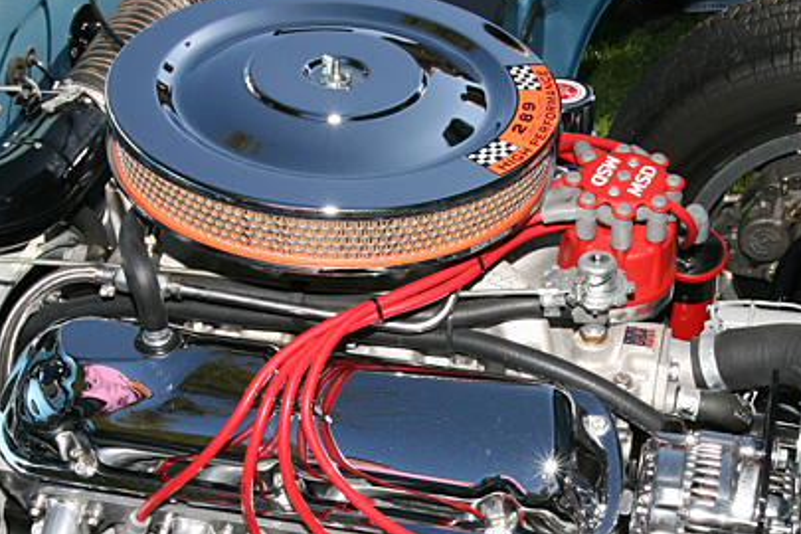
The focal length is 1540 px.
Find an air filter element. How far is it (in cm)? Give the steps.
Pixel: (331, 127)
Opposite edges: (107, 111), (554, 141)
Size in the image = √((554 − 107)² + (141 − 111)²) = 448 px
Real size ≈ 34.5 cm
Distance from the camera = focal length × real size ÷ size in the image = 1540 × 34.5 ÷ 448 = 118.6 cm
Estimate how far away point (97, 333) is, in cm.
120.0
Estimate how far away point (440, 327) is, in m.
1.209
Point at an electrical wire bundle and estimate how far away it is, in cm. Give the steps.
Pixel: (303, 416)
Opposite edges: (145, 517), (536, 226)
Size in the image = √((536 − 145)² + (517 − 226)²) = 487 px
Real size ≈ 36.0 cm
Distance from the camera = focal length × real size ÷ size in the image = 1540 × 36.0 ÷ 487 = 113.8 cm
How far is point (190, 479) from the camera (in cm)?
115.7
